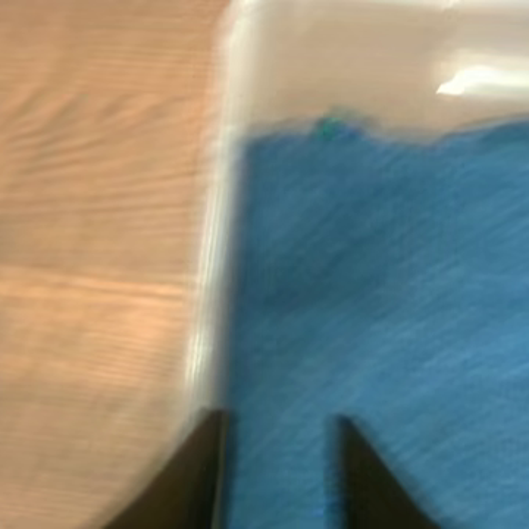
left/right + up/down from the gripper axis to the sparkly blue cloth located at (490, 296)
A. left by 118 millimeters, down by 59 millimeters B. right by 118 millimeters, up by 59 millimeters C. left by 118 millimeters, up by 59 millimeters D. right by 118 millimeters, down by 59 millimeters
D
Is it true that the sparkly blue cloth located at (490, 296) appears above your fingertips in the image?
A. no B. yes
B
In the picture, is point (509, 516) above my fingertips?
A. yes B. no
B
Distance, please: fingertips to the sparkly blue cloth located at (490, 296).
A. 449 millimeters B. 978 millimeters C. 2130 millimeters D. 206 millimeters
D
